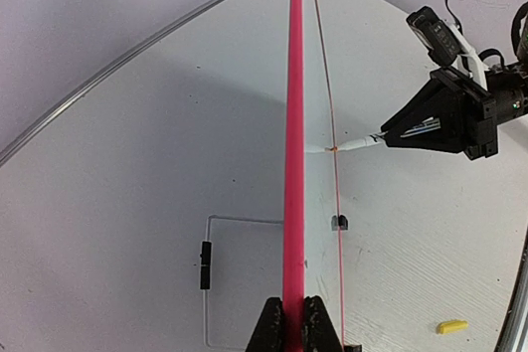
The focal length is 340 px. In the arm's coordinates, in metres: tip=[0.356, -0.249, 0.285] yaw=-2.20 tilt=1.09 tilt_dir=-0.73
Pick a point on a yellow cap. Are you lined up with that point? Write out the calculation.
Yellow cap: at (450, 326)
Spot straight below the gripper: (247, 338)
Error right in the picture ≈ 0.253 m
Error up in the picture ≈ 0.002 m
Picture right, in the arm's axes = (cos(yaw), sin(yaw)) = (cos(-2.20), sin(-2.20)) = (-0.589, -0.808)
Picture up, in the arm's axes = (-sin(yaw), cos(yaw)) = (0.808, -0.589)
Move = error right × picture right + error up × picture up = 0.253 × (-0.589, -0.808) + 0.002 × (0.808, -0.589) = (-0.147, -0.206) m
Goal = tip + move = (0.356, -0.249) + (-0.147, -0.206) = (0.209, -0.455) m
Distance to move = √((-0.147)² + (-0.206)²) = 0.253 m
Lined up (within 0.02 m)? 0.253 ≥ 0.02, so no
